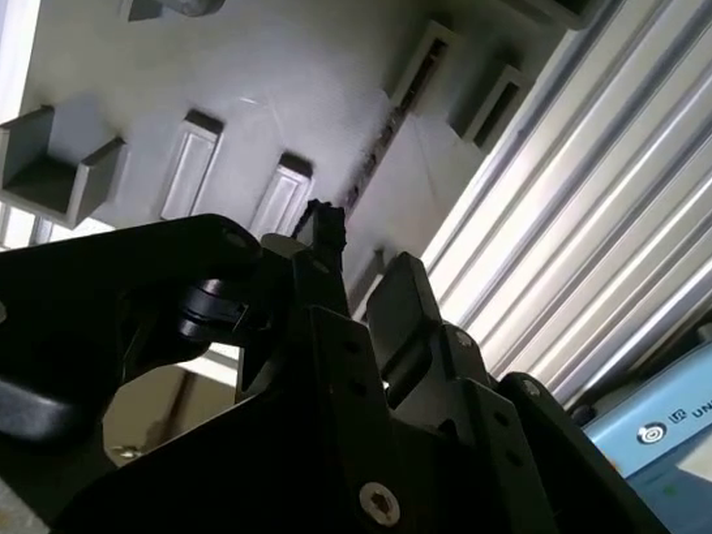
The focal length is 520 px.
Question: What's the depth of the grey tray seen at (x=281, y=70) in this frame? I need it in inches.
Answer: 9.1

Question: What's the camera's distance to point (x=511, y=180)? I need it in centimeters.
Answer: 26.8

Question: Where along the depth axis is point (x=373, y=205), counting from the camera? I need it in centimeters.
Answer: 26.4

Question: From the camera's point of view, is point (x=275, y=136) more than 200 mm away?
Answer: Yes

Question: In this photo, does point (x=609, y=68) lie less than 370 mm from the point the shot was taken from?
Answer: Yes

